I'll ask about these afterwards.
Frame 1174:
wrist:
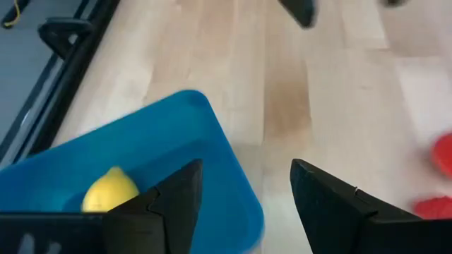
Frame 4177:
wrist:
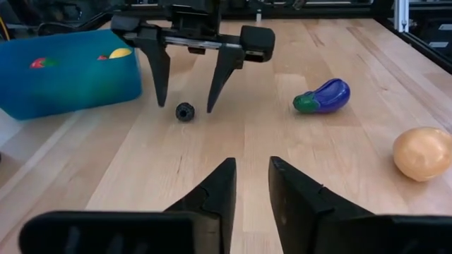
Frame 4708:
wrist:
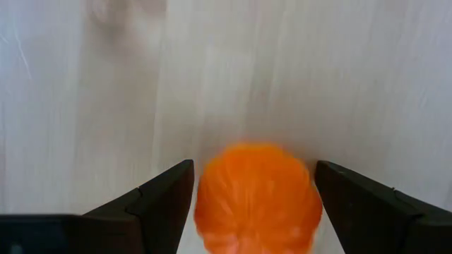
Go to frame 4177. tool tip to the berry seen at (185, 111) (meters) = 0.184
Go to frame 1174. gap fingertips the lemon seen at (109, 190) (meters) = 0.131
